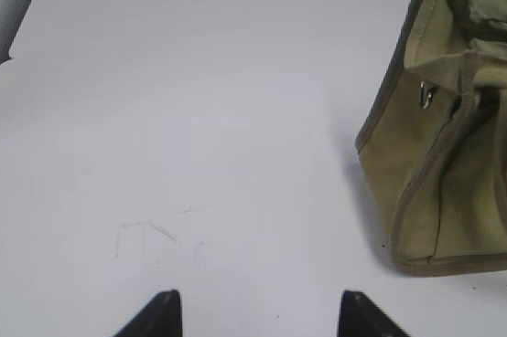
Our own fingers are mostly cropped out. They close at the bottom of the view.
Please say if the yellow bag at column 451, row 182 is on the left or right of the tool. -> Right.
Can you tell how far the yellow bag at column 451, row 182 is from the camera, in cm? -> 32.3 centimetres.
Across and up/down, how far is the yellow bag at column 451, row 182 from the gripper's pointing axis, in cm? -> Right 14.0 centimetres and down 2.9 centimetres.
